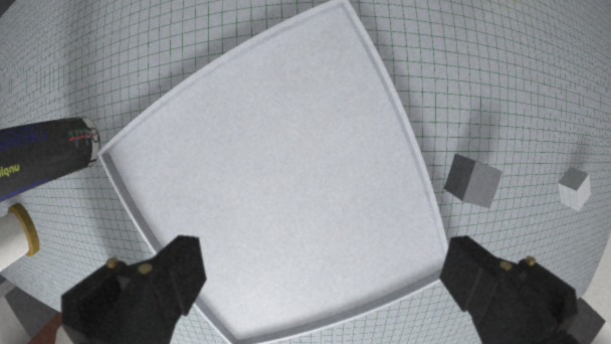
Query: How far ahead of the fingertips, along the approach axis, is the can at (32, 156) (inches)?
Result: Around 0.8 in.
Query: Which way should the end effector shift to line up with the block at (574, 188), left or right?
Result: Right.
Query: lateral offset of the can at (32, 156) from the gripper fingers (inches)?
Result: Left 8.2 in.
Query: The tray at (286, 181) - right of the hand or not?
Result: No.
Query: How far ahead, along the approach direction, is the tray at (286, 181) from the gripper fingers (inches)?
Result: Around 3.9 in.
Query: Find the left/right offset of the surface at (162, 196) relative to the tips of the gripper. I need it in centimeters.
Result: Left 13.6 cm.
